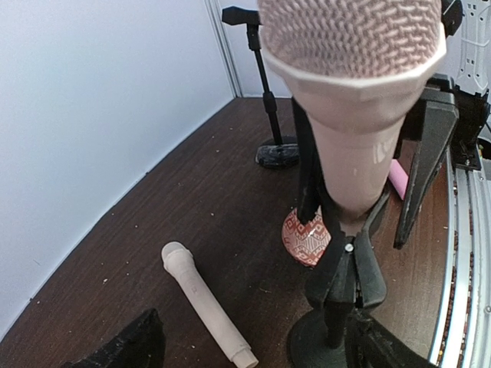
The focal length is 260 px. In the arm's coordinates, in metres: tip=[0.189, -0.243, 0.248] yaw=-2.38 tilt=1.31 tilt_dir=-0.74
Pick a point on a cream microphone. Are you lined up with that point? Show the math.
Cream microphone: pixel (205, 305)
Spot straight below the gripper: below the picture
Offset right in the picture ≈ -0.117 m
Offset up in the picture ≈ 0.109 m
Picture right, in the arm's axes = (cos(yaw), sin(yaw)) = (cos(-2.38), sin(-2.38)) = (-0.724, -0.690)
Picture up, in the arm's axes = (-sin(yaw), cos(yaw)) = (0.690, -0.724)
Move = offset right * picture right + offset up * picture up = -0.117 * (-0.724, -0.690) + 0.109 * (0.690, -0.724) = (0.160, 0.002) m
Goal = tip + move = (0.189, -0.243) + (0.160, 0.002) = (0.349, -0.241) m
Length of the move = sqrt(0.160^2 + 0.002^2) = 0.160 m
Lined up (within 0.02 m)? 0.160 >= 0.02, so no
